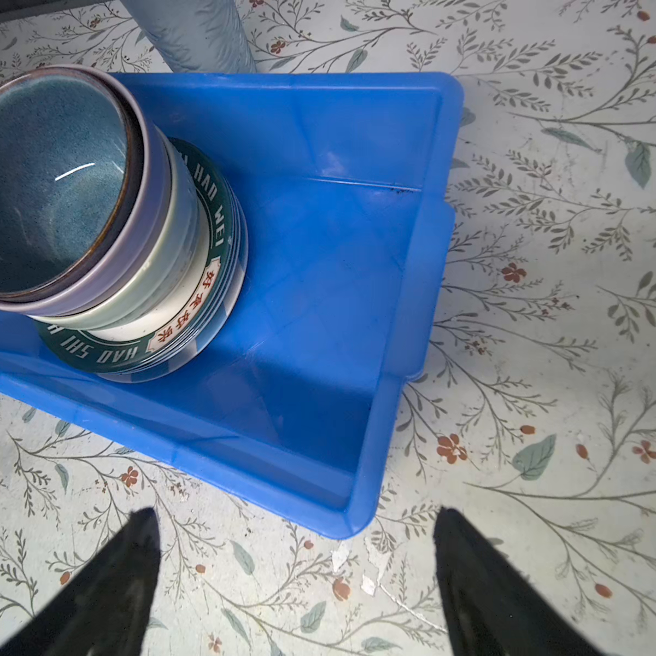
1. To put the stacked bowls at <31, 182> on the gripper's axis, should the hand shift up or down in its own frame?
up
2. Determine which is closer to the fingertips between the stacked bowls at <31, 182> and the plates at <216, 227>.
the plates
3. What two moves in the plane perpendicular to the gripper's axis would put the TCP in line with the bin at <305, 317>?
0.8 cm to the right and 4.5 cm down
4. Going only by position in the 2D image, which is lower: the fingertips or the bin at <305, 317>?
the fingertips
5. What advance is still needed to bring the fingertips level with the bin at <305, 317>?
about 20.4 cm
